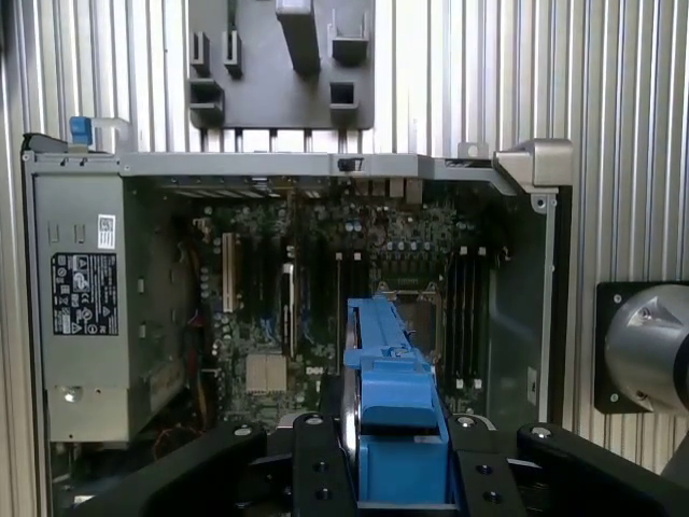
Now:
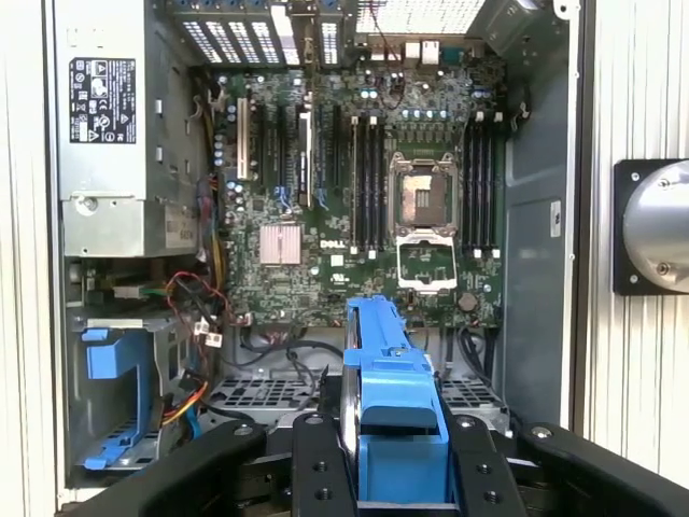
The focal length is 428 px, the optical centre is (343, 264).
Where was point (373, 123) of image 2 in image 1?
[357, 259]
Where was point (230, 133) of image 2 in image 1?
[216, 264]
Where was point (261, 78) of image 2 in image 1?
[246, 208]
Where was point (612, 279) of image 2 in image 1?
[593, 396]
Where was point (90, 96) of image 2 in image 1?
[73, 290]
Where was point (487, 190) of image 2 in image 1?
[470, 318]
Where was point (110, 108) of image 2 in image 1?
[92, 301]
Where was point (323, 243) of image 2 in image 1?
[309, 370]
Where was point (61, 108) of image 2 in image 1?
[44, 302]
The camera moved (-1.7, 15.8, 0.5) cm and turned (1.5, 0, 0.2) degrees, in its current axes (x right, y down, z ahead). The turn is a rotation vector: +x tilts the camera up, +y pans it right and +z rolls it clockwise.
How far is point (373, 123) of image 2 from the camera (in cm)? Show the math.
Same point in image 1: (357, 259)
Lens distortion: small
Without the rotation = (357, 259) rotated by (-1.5, 0, -0.2) degrees = (357, 270)
Parallax in y = 270 - 123 = 147 px
Pixels from centre = 270 - 264 = 6 px
Depth = (focal length * move down - pixels from centre * move ahead) / parallax = (428 * 15.8 - 6 * 0.5) / 147 = (6762.4 - 3) / 147 = 6759.4 / 147 = 46.0 cm
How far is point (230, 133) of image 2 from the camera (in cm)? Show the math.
Same point in image 1: (216, 264)
Lens distortion: small
Without the rotation = (216, 264) rotated by (-1.5, 0, -0.2) degrees = (216, 276)
Parallax in y = 276 - 133 = 143 px
Pixels from centre = 276 - 264 = 12 px
Depth = (focal length * move down - pixels from centre * move ahead) / parallax = (428 * 15.8 - 12 * 0.5) / 143 = (6762.4 - 6) / 143 = 6756.4 / 143 = 47.2 cm
